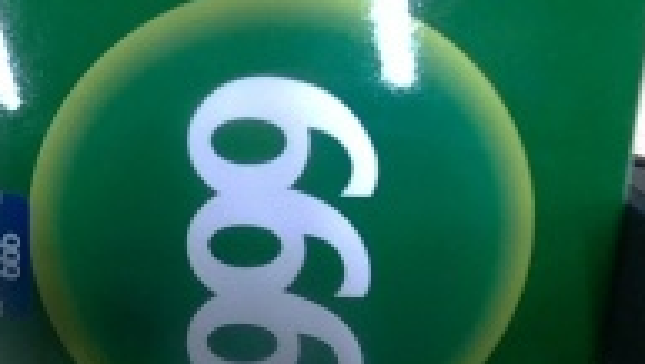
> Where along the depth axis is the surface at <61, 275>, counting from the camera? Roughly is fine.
Approx. 0.08 m
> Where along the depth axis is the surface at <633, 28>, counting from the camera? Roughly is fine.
Approx. 0.08 m
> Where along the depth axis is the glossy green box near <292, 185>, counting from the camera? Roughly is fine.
Approx. 0.08 m
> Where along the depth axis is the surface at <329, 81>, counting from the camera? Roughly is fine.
Approx. 0.07 m
